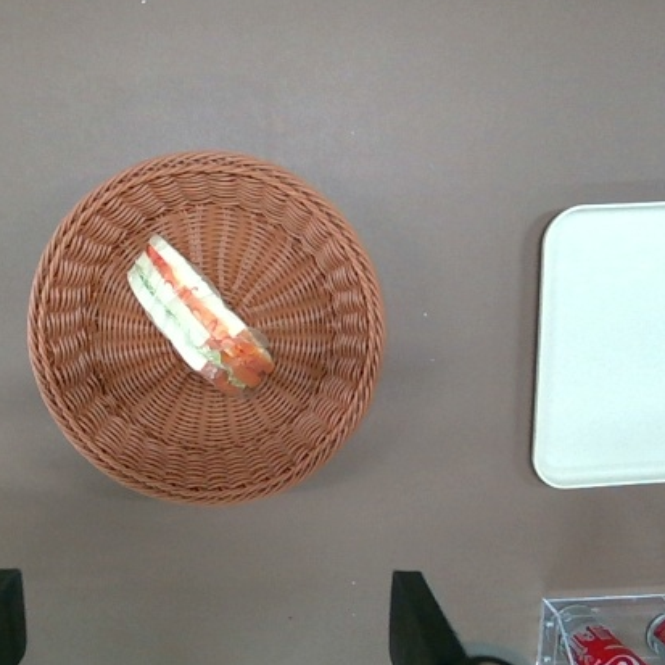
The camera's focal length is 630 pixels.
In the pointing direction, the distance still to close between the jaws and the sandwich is 30.9 cm.
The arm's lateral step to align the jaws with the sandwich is 3.0 cm to the left.
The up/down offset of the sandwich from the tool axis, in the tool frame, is 5.1 cm up.
